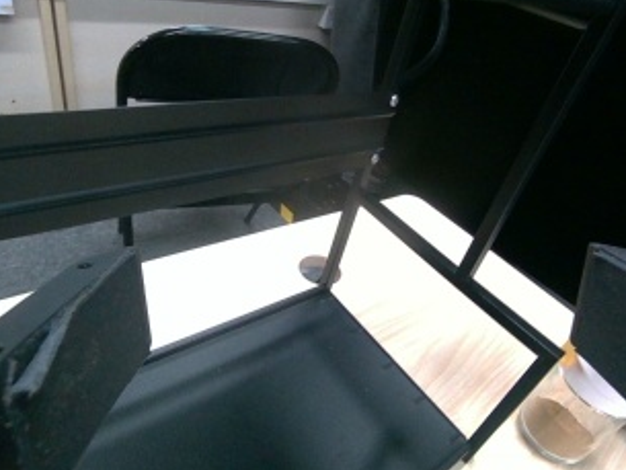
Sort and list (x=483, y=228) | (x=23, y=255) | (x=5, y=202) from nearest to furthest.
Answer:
(x=5, y=202) < (x=483, y=228) < (x=23, y=255)

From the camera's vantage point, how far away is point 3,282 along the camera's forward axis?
1267 millimetres

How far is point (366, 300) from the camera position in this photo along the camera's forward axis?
46.3 centimetres

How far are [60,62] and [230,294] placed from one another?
4.844 ft

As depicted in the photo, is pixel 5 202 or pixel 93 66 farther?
pixel 93 66

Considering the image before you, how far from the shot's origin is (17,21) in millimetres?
1382

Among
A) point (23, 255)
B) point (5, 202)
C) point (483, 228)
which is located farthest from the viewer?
point (23, 255)

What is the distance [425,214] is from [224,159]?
1.418 ft

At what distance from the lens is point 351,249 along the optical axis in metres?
0.53

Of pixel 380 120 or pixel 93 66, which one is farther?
pixel 93 66

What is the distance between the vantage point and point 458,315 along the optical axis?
47.3cm

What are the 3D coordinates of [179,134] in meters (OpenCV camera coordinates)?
(-0.071, -0.053, 0.237)

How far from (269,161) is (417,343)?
24.5 centimetres

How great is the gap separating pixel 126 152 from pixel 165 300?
211mm

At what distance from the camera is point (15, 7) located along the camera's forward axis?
1360 mm

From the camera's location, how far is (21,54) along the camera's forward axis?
1429mm

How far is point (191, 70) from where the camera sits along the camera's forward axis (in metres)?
0.92

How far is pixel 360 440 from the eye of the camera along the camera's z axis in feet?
1.07

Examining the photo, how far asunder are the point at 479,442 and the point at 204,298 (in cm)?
26.0

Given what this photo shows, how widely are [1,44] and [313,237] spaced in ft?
4.68

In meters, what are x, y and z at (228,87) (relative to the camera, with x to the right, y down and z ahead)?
(-0.185, -0.326, 0.981)

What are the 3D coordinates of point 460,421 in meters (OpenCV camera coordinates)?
(0.122, 0.154, 0.367)

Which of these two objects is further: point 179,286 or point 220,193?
point 179,286
